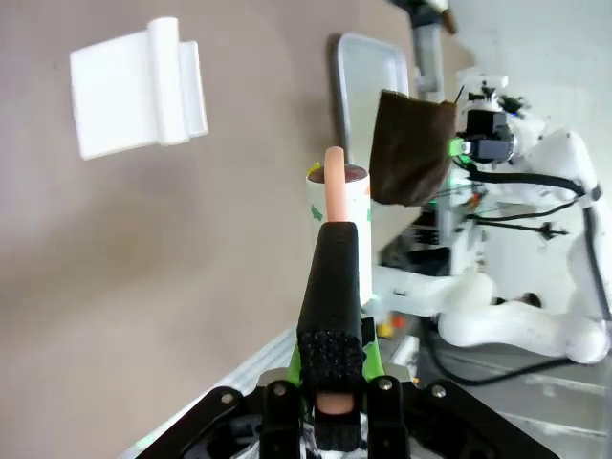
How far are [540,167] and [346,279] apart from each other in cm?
59.2

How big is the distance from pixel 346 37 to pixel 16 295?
24.05 inches

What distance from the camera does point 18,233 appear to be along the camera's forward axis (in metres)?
0.234

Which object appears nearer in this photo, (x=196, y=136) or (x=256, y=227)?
(x=196, y=136)

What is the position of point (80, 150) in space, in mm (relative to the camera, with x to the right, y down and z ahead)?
(-211, -79, 272)

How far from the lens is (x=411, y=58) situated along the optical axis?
84.3 centimetres

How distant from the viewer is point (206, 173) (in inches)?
15.60

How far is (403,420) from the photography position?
3.31 inches

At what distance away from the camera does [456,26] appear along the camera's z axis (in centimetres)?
290.9

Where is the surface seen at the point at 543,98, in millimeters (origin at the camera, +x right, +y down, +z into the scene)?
(2276, -1298, 2604)

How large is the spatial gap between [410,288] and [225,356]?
58.0 centimetres

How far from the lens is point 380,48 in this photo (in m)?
0.666

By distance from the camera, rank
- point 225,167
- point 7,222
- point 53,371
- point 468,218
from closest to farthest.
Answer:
point 7,222 → point 53,371 → point 225,167 → point 468,218

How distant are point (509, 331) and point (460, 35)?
3355 millimetres

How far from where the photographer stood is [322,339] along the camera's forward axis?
10.2 centimetres

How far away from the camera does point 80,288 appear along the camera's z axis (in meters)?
0.290

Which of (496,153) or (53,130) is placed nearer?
(53,130)

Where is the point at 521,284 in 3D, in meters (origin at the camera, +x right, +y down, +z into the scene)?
(2.360, 0.546, 3.279)

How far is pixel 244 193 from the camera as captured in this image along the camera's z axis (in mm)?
450

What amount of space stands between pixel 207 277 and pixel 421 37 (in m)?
3.485

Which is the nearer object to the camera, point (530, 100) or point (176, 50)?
point (176, 50)

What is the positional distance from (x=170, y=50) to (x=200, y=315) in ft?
1.014

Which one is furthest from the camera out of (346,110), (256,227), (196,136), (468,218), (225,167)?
(468,218)
